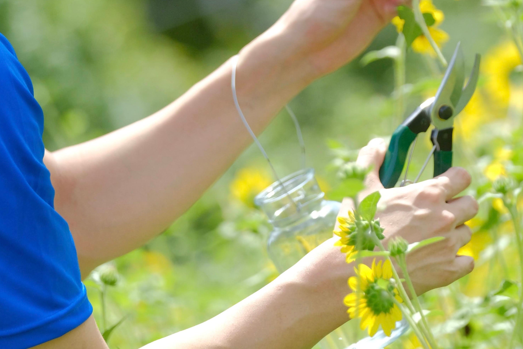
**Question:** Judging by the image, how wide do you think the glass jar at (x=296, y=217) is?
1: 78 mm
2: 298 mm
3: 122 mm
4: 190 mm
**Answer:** 1

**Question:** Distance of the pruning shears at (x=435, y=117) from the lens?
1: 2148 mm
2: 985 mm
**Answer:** 2

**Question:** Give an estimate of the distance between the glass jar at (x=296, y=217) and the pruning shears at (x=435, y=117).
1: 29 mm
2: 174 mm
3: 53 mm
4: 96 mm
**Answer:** 2

